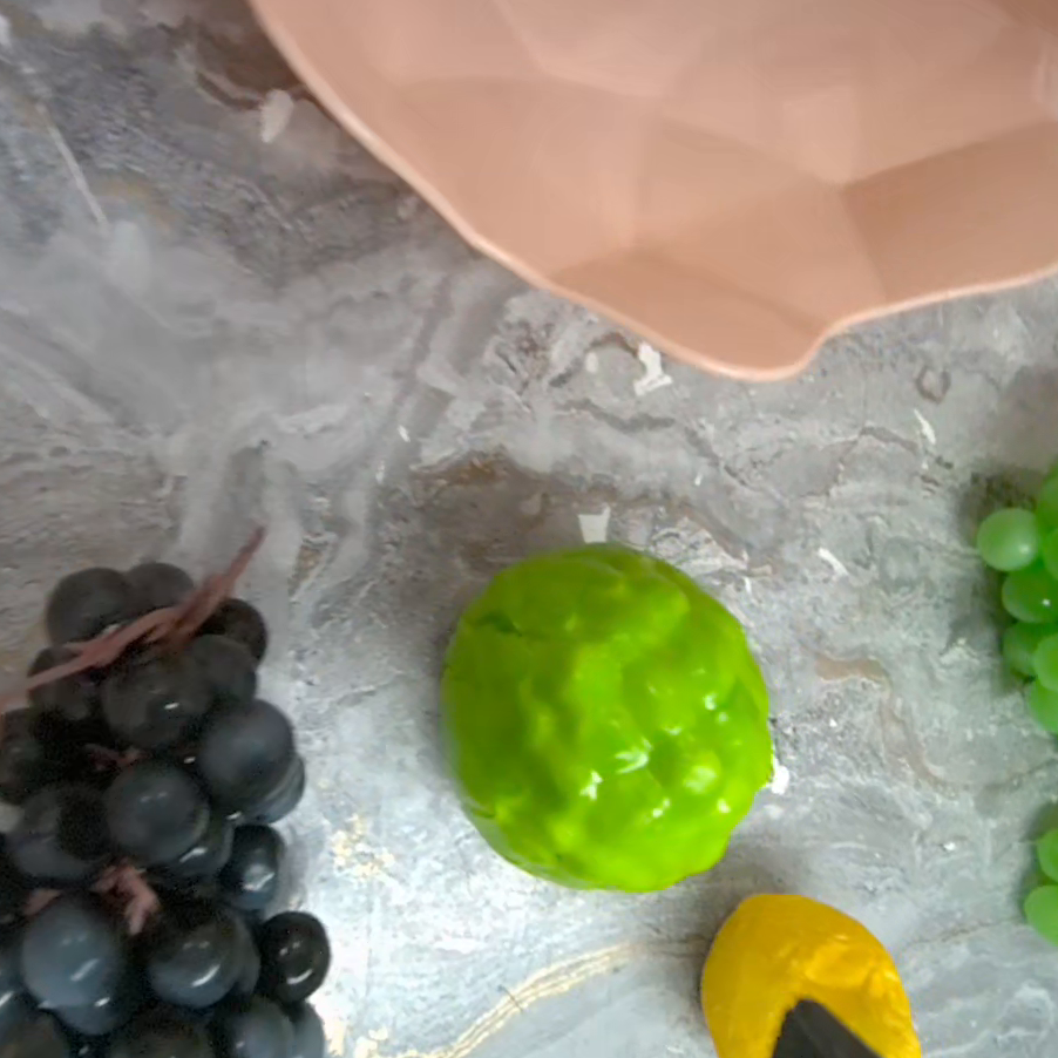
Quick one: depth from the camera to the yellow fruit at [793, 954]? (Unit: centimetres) 20.8 cm
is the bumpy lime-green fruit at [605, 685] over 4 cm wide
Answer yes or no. Yes
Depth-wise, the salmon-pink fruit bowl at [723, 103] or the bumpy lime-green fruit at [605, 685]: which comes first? The bumpy lime-green fruit
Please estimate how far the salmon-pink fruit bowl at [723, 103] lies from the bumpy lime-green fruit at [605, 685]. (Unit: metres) 0.159 m
